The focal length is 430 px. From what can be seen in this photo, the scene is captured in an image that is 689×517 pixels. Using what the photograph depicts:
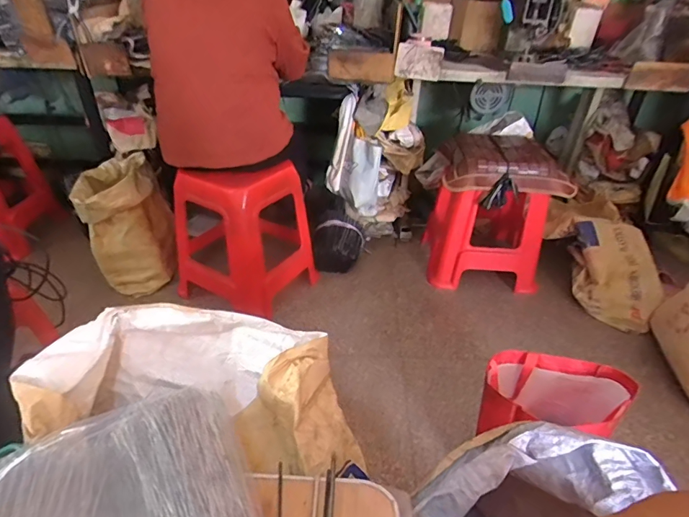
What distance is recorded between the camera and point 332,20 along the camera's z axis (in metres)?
1.633

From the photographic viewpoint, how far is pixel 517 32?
1733 mm

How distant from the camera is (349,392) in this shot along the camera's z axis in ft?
4.123

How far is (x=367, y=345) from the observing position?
141.6 centimetres

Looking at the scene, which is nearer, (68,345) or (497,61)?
(68,345)

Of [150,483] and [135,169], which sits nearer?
[150,483]

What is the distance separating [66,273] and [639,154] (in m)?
2.519

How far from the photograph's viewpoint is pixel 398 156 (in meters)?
1.909

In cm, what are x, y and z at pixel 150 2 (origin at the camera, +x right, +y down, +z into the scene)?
(-50.8, -66.8, 114.0)

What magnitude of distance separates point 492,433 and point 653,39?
215.9 cm

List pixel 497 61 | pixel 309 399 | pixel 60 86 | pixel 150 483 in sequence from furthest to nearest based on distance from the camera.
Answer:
pixel 60 86, pixel 497 61, pixel 309 399, pixel 150 483

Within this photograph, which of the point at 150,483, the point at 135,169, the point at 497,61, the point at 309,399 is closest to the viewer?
the point at 150,483

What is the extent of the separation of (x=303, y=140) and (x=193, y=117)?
2.469 feet

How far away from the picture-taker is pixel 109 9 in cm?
160.5

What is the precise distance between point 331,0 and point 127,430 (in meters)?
1.886

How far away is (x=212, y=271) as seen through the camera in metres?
1.457

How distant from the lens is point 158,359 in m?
0.530

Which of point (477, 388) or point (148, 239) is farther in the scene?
point (148, 239)

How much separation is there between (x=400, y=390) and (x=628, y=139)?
163.6 cm

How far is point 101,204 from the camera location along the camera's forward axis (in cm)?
139.2

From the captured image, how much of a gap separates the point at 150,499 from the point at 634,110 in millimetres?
2714

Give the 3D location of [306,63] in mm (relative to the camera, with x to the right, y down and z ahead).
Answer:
(-127, -652, 1460)

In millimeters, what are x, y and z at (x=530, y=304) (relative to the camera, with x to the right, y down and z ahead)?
(689, 172, 1616)
